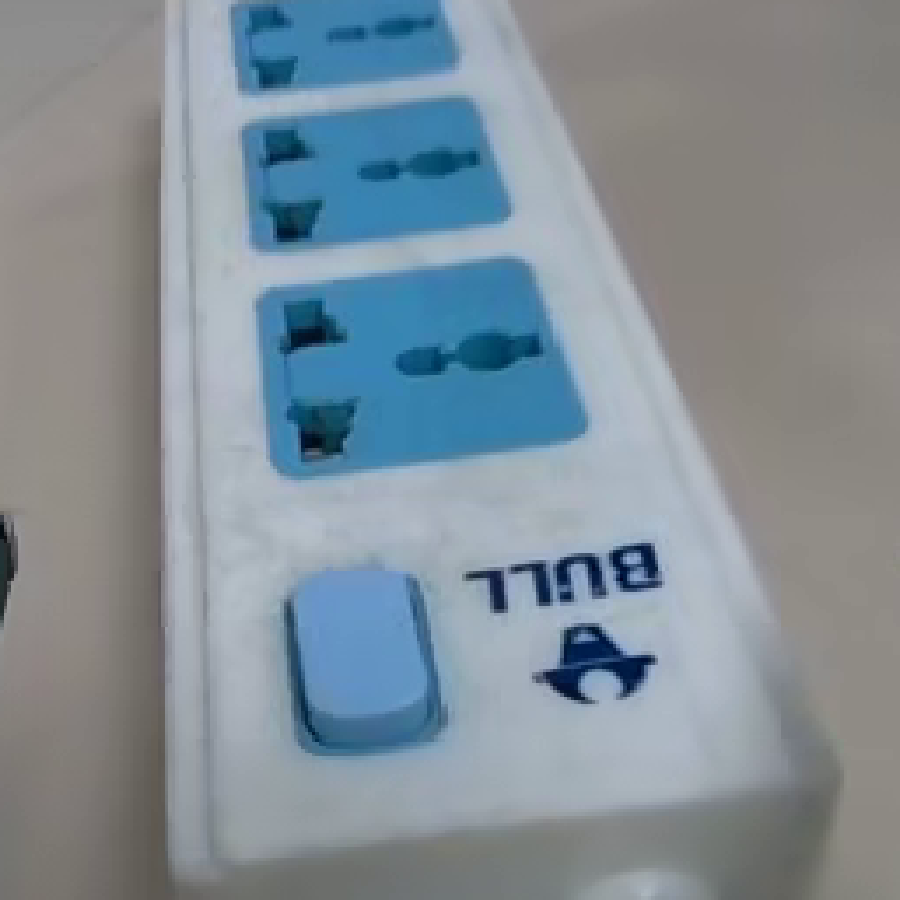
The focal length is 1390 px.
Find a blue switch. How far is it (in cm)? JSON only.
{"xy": [369, 695], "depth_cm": 12.5}
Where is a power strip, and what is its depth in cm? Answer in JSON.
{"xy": [492, 730], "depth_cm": 12.5}
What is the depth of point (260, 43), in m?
0.22
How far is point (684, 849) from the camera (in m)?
0.12
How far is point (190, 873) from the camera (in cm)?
12.0
